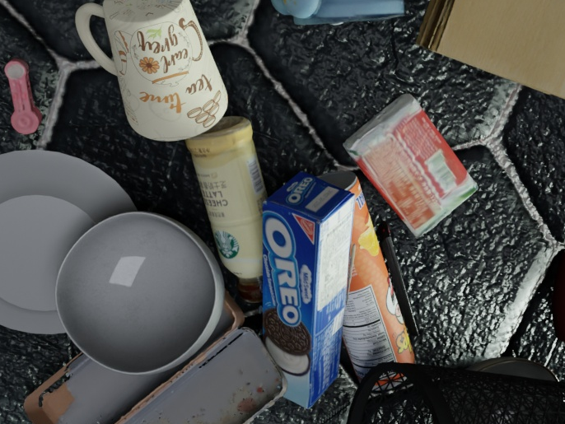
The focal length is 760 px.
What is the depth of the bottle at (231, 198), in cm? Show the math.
Edge pixels: (210, 129), (259, 301)
Physical span across the view ≈ 15.8 cm
Apparent span = √((259 - 210)² + (301 - 129)²) = 179 px
Depth = focal length · physical span / apparent span = 760 · 15.8 / 179 = 67.1 cm
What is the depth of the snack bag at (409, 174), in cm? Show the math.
Edge pixels: (372, 118), (450, 214)
Physical span across the view ≈ 11.4 cm
Apparent span = √((450 - 372)² + (214 - 118)²) = 124 px
Depth = focal length · physical span / apparent span = 760 · 11.4 / 124 = 69.9 cm
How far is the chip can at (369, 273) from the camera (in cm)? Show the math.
Edge pixels: (322, 174), (383, 362)
Physical span across the view ≈ 18.8 cm
Apparent span = √((383 - 322)² + (362 - 174)²) = 198 px
Depth = focal length · physical span / apparent span = 760 · 18.8 / 198 = 72.2 cm
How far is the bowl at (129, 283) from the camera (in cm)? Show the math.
Edge pixels: (55, 293), (224, 292)
Physical span across the view ≈ 14.3 cm
Apparent span = √((224 - 55)² + (293 - 292)²) = 169 px
Depth = focal length · physical span / apparent span = 760 · 14.3 / 169 = 64.3 cm
